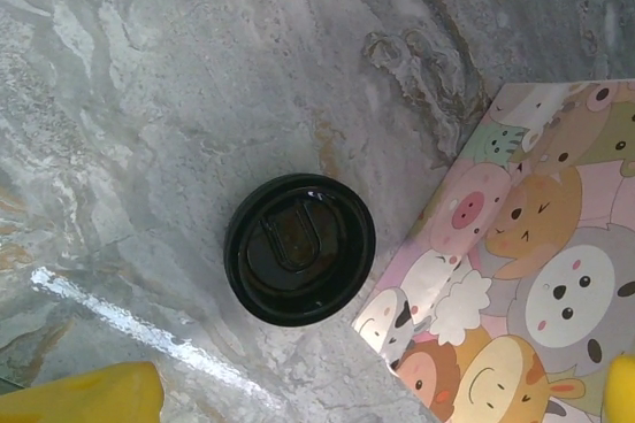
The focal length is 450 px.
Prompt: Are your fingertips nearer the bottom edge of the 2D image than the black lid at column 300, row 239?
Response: yes

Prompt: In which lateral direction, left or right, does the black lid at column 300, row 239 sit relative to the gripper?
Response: left

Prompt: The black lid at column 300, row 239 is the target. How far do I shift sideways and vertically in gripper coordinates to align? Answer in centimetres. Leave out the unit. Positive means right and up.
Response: (-4.8, -6.2)

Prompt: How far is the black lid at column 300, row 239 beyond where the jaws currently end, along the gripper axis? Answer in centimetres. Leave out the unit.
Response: 17.4

